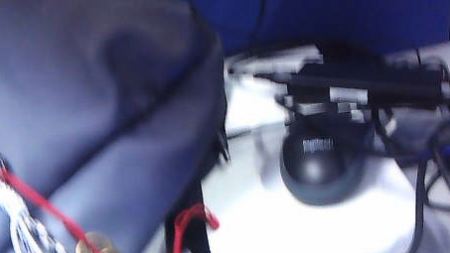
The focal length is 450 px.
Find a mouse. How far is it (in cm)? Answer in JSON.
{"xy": [320, 169], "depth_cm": 29.7}
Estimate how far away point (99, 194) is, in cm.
26.4
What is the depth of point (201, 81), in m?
0.303
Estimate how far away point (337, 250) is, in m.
0.267
